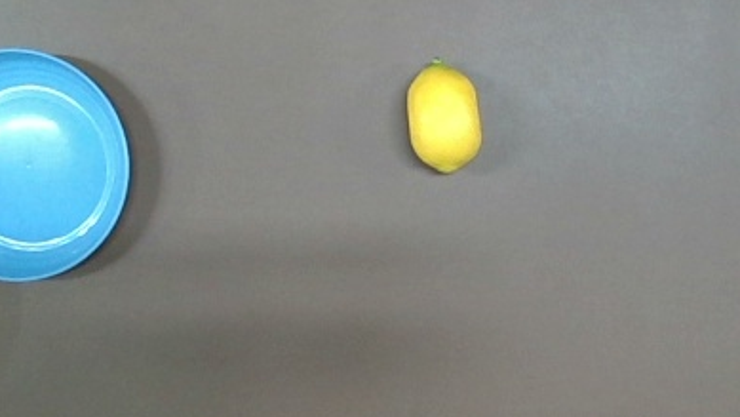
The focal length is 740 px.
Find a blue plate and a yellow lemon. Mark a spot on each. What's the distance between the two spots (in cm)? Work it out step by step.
Blue plate: pixel (12, 147), depth ≈ 64.2 cm
Yellow lemon: pixel (444, 109), depth ≈ 57.2 cm
Offset in the image plane ≈ 38.0 cm
Depth offset = 64.2 − 57.2 = 7.0 cm
Distance = √(offset in the image plane² + depth offset²) = √(38.0² + 7.0²) = 38.6 cm
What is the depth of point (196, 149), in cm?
64.5
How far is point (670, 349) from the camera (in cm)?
63.9
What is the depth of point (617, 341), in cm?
64.0
